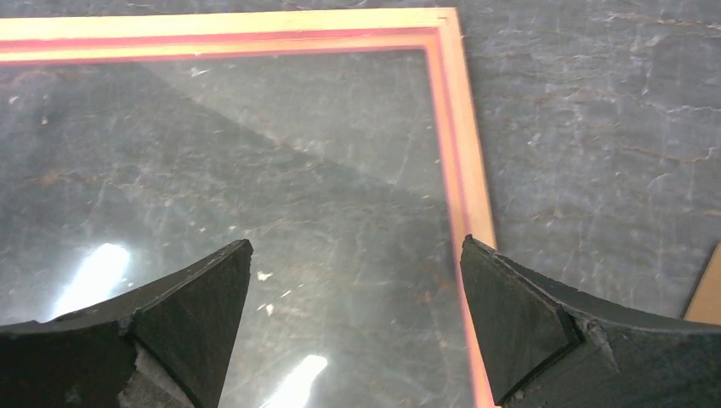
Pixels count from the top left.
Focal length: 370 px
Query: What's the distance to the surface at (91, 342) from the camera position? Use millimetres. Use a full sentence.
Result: The depth of the surface at (91, 342) is 60 millimeters.
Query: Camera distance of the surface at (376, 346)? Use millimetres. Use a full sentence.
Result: The image puts the surface at (376, 346) at a depth of 255 millimeters.
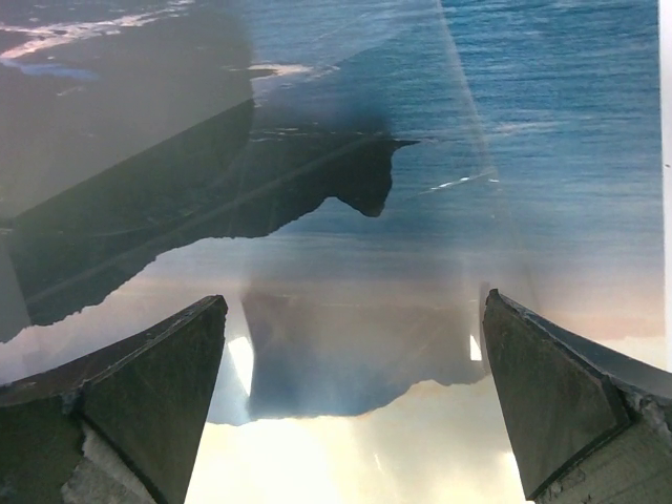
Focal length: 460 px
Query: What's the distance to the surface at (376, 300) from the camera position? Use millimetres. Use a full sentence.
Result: The depth of the surface at (376, 300) is 159 millimeters.
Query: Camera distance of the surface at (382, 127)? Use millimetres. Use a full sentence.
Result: The image puts the surface at (382, 127) at a depth of 160 millimeters.
